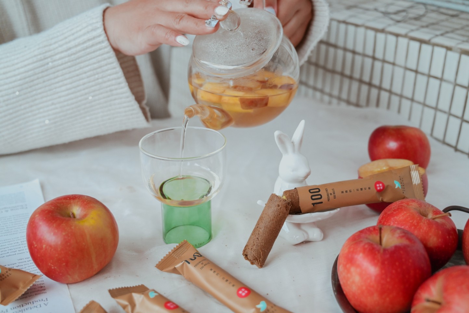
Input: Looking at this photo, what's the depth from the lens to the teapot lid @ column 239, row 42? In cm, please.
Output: 57.8 centimeters
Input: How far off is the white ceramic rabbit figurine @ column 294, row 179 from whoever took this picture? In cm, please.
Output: 56.4 centimeters
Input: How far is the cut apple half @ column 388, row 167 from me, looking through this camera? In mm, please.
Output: 639 millimeters
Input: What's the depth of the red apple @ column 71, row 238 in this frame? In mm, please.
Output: 509 millimeters
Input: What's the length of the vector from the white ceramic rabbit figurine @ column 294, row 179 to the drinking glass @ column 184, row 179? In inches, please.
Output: 3.9 inches
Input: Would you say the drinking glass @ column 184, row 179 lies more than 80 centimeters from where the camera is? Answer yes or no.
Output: no
